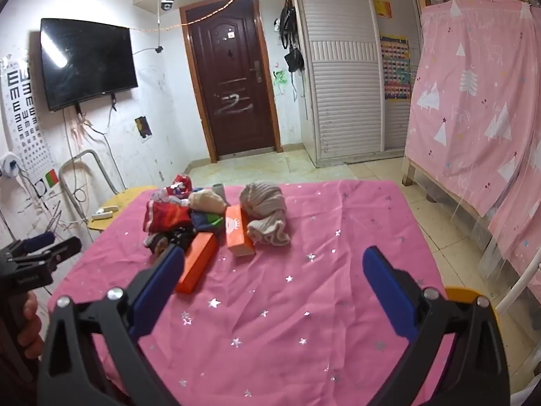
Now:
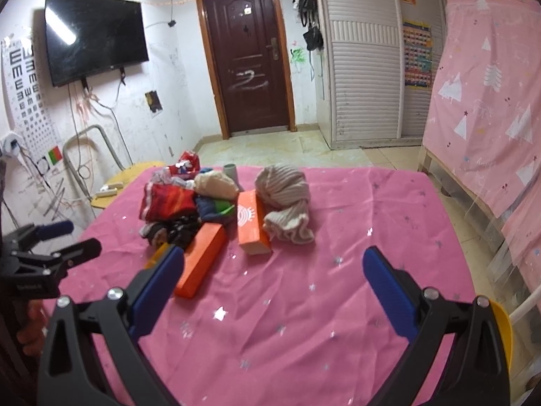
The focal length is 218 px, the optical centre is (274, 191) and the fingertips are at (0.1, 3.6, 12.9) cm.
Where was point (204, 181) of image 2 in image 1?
[197, 198]
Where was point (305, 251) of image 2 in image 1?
[283, 251]
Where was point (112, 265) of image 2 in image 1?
[119, 273]
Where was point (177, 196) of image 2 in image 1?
[175, 211]
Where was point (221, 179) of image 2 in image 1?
[211, 196]
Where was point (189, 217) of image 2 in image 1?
[185, 228]
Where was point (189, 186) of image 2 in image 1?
[184, 203]
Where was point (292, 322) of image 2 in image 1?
[273, 306]
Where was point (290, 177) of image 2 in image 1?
[268, 192]
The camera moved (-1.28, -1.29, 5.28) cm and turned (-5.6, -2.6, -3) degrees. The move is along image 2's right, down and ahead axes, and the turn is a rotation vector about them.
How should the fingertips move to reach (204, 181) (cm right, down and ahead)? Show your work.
Same point in image 1: (197, 198)
Lens distortion: small
Corrected for the turn = (197, 198) rotated by (5.6, 2.6, 3) degrees = (208, 173)
Shift in y = 173 − 181 = -8 px, too small to triangulate
Depth ≈ 26.0 cm
Right of the camera ≈ -8.7 cm
Down from the camera ≈ -1.2 cm
Offset = (right, down, depth) − fingertips = (-8.7, -1.2, 26.0) − (0.1, 3.6, 12.9) = (-8.8, -4.8, 13.1) cm
Would the fingertips close on that exact spot? no
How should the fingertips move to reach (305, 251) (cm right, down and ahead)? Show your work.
Same point in image 1: (283, 251)
Lens distortion: small
Corrected for the turn = (283, 251) rotated by (5.6, 2.6, 3) degrees = (290, 229)
Shift in y = 229 − 251 = -22 px
Pixels from centre = 229 − 191 = 38 px
Depth = (focal length × move down − pixels from centre × move ahead) ÷ shift = (218 × (-1.29) − 38 × 5.28) ÷ (-22) = (-281.22 − 200.64) ÷ (-22) = -481.86 ÷ (-22) = 21.9 cm
Right of the camera ≈ 3.3 cm
Down from the camera ≈ 6.2 cm
Offset = (right, down, depth) − fingertips = (3.3, 6.2, 21.9) − (0.1, 3.6, 12.9) = (3.2, 2.6, 9.0) cm
Would the fingertips close on that exact spot? no
